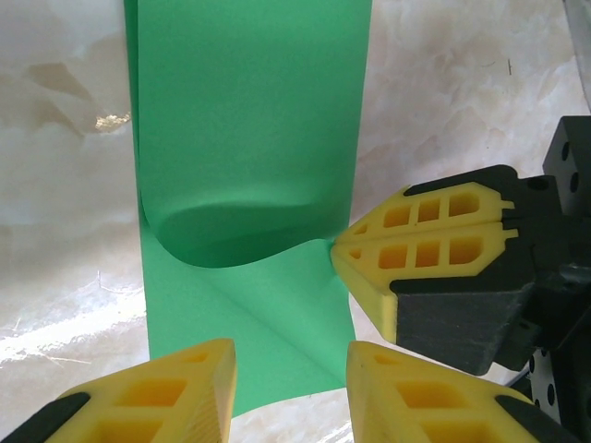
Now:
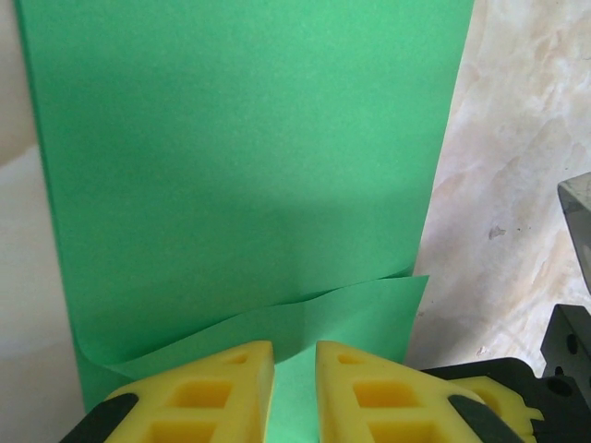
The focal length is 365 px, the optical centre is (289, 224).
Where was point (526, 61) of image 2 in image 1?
[427, 69]
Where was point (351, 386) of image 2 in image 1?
on the gripper
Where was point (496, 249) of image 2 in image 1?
hidden
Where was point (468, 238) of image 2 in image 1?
hidden
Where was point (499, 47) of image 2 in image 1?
[401, 61]
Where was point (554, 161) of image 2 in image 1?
[473, 140]
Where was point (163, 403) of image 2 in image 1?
on the gripper
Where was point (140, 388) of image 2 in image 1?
on the gripper
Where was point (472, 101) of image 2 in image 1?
[386, 95]
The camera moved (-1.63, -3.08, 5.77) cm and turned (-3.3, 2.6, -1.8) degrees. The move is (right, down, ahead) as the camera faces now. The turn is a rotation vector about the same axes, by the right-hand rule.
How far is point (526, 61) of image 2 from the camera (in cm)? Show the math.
Same point in image 1: (427, 69)
Lens distortion: small
Corrected for the turn = (427, 69) rotated by (3.3, -2.6, 1.8) degrees = (417, 51)
Disparity in x = 417 - 526 = -109 px
Pixels from centre = 417 - 289 = 128 px
Depth = (focal length * move right - pixels from centre * move ahead) / disparity = (365 * (-1.63) - 128 * 5.77) / (-109) = (-594.95 - 738.56) / (-109) = -1333.51 / (-109) = 12.2 cm
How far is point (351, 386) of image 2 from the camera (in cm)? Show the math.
Same point in image 1: it moves with the camera, so can't triangulate
Depth by eye ≈ 6.8 cm
